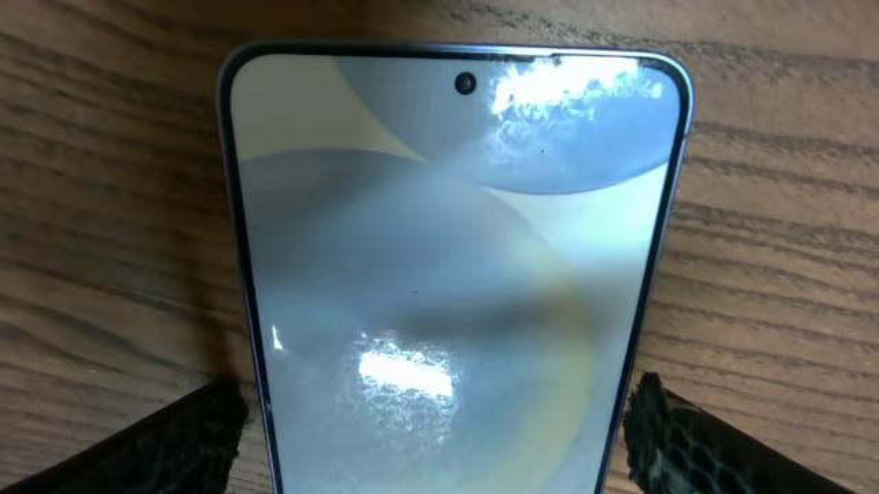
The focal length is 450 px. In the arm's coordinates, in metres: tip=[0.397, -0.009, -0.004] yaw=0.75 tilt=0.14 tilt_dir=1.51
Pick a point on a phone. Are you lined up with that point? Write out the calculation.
Phone: at (453, 247)
Where the gripper would land: (436, 404)
Offset right in the picture ≈ 0.003 m
Offset up in the picture ≈ 0.037 m
Picture right, in the arm's axes = (cos(yaw), sin(yaw)) = (cos(0.75), sin(0.75)) = (0.732, 0.682)
Picture up, in the arm's axes = (-sin(yaw), cos(yaw)) = (-0.682, 0.732)
Move = offset right × picture right + offset up × picture up = 0.003 × (0.732, 0.682) + 0.037 × (-0.682, 0.732) = (-0.023, 0.029) m
Goal = tip + move = (0.397, -0.009) + (-0.023, 0.029) = (0.374, 0.020) m
Length of the move = √((-0.023)² + 0.029²) = 0.037 m
Lined up (within 0.02 m)? 0.037 ≥ 0.02, so no
